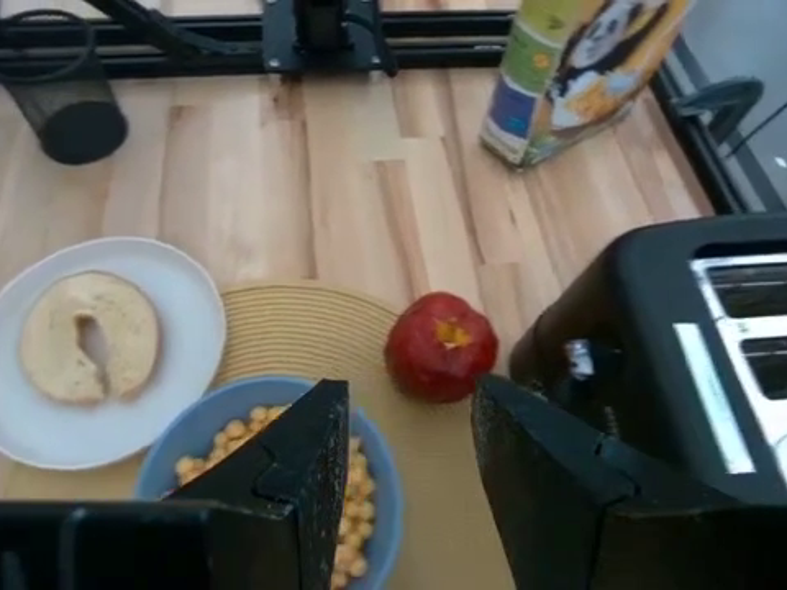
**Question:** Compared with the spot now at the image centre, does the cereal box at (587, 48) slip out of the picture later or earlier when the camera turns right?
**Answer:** later

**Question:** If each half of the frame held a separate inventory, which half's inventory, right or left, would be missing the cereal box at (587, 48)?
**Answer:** left

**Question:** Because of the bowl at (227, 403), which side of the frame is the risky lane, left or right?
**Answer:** left

